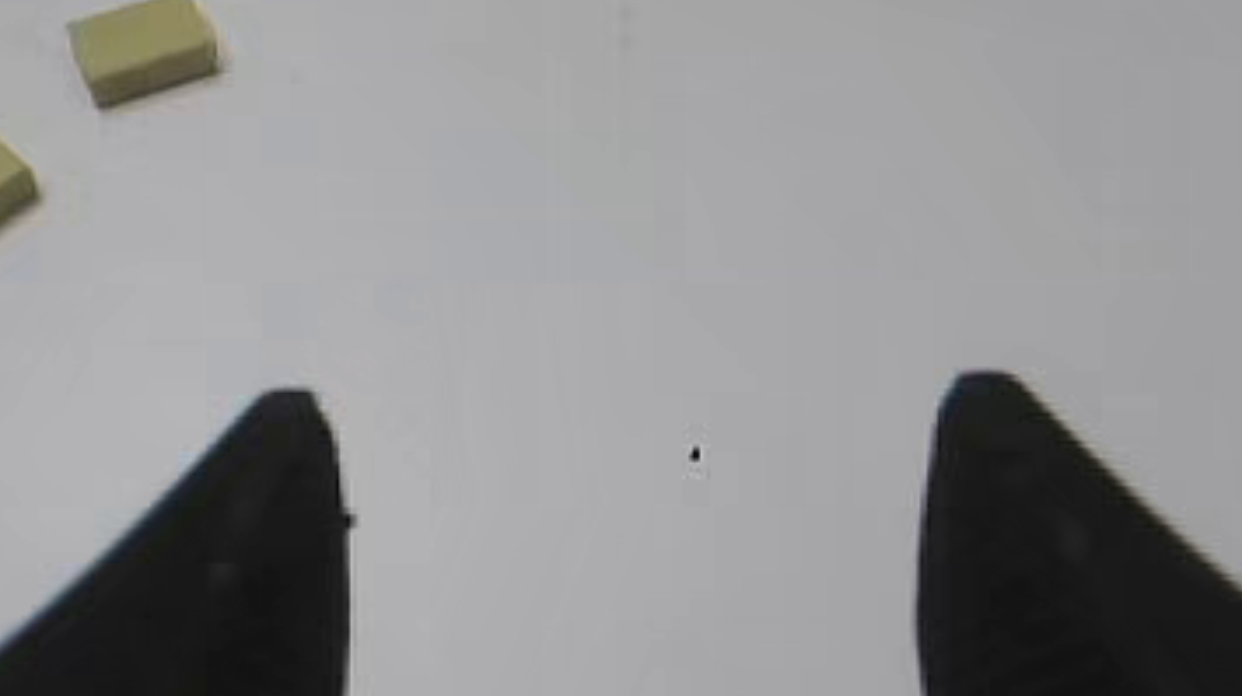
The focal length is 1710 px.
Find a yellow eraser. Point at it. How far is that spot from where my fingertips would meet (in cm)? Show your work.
Where the fingertips would meet: pixel (645, 523), depth: about 12.1 cm
Yellow eraser: pixel (159, 43), depth: about 41.6 cm
Forward = object depth - fingertip depth = 41.6 - 12.1 = 29.5 cm
Right of the fingertips: about -12.0 cm
Down from the fingertips: about -5.4 cm
Distance = sqrt(forward^2 + right^2 + down^2) = sqrt(29.5^2 + (-12.0)^2 + (-5.4)^2) = 32.3 cm
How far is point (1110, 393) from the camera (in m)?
0.380
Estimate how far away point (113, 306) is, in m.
0.381
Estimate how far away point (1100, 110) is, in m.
0.431
